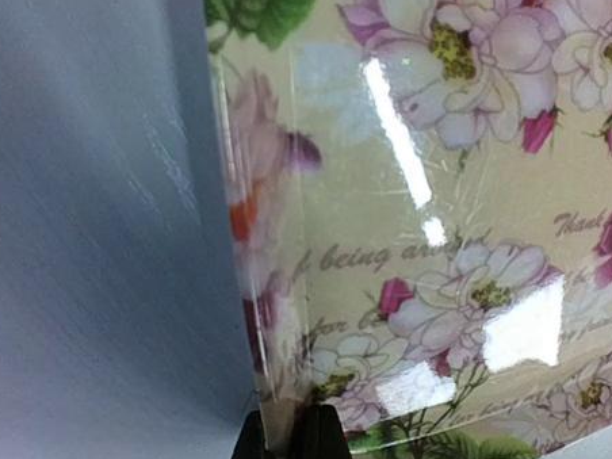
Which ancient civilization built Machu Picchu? The Inca
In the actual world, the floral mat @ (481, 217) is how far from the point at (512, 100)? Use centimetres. 2.2 cm
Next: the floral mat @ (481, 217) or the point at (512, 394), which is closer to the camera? the floral mat @ (481, 217)
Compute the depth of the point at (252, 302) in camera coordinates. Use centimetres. 7.5 cm
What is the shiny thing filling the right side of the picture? A glossy floral-printed item
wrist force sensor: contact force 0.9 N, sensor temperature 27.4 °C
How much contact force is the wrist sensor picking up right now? The wrist sensor reads a contact force of 0.9 N.
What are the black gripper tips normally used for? Grasping and holding objects
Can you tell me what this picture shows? It is a close-up of a glossy, cream-colored item printed with pink and white flowers and script lettering, next to a plain bluish-grey surface, with black gripper tips at the bottom edge.
